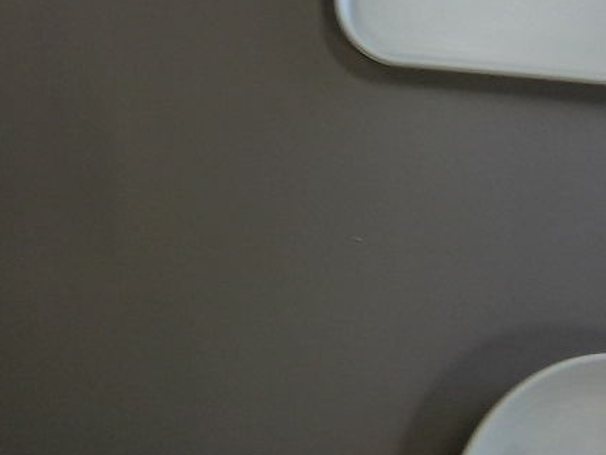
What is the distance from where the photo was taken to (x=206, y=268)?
33.1 cm

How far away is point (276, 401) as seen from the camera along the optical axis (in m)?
0.33

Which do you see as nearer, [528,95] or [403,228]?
[403,228]

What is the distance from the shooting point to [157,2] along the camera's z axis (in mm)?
344

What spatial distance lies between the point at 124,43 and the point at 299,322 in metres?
0.17

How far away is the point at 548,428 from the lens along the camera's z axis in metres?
0.35

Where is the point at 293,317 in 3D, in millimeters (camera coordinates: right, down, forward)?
(-5, 45, 337)

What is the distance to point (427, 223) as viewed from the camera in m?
0.36

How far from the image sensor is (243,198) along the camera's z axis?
0.34 metres

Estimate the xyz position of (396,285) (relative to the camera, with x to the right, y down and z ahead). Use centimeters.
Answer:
(4.8, 3.0, 35.2)

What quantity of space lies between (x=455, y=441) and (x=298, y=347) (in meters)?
0.09

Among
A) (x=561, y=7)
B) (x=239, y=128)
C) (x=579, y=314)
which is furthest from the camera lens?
(x=561, y=7)

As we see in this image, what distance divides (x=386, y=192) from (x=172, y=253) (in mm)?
118

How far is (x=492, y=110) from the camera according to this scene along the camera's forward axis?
0.38 meters

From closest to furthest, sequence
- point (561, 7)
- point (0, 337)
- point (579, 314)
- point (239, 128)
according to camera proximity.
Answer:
1. point (0, 337)
2. point (239, 128)
3. point (579, 314)
4. point (561, 7)

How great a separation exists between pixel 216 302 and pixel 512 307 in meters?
0.16

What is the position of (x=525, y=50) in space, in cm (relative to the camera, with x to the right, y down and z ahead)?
(12.9, -10.3, 38.8)

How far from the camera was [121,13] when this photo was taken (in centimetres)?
33.9

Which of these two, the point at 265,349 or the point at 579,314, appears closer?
the point at 265,349

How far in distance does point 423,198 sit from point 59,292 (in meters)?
0.19

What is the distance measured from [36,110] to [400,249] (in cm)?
20.1

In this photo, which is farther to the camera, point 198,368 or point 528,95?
point 528,95

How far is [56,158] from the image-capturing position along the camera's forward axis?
322 mm
